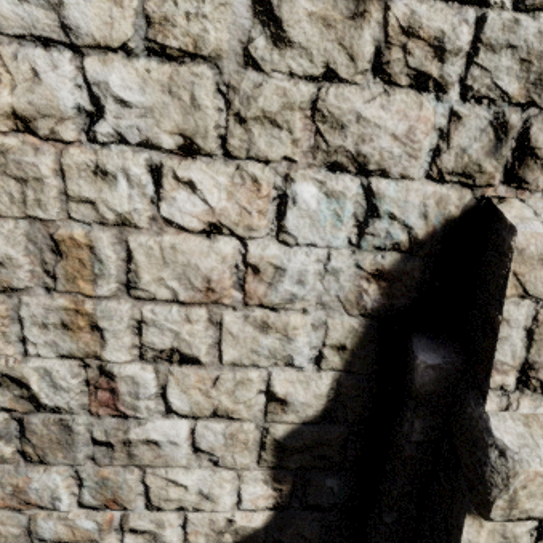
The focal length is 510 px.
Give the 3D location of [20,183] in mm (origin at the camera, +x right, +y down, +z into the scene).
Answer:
(-1284, -481, 2951)

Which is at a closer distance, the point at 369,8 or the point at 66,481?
the point at 369,8

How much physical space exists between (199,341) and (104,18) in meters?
1.91

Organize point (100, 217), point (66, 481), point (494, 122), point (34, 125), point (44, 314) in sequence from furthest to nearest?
point (66, 481)
point (44, 314)
point (100, 217)
point (34, 125)
point (494, 122)

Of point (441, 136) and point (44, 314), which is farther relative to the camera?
point (44, 314)

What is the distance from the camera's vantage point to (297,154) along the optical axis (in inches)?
108

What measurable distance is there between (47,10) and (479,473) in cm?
310

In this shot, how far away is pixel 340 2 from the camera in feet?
7.67

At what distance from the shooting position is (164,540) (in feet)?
14.6

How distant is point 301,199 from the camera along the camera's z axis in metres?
2.88

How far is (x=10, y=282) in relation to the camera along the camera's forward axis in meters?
3.28

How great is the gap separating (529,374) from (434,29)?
1849 millimetres

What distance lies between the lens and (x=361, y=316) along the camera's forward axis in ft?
10.7

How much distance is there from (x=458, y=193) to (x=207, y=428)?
7.76 feet

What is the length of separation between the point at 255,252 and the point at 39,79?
138 cm

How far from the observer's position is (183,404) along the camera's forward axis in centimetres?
370

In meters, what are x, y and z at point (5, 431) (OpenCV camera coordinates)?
(-1.71, 1.04, 3.89)

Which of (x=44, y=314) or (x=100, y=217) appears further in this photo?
(x=44, y=314)

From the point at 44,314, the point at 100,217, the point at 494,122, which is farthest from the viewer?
the point at 44,314

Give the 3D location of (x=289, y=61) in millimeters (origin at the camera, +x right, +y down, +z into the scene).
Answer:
(97, -1052, 2503)

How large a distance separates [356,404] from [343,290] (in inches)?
37.5

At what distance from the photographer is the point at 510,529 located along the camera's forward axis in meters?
2.82

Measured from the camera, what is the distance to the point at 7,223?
10.1ft
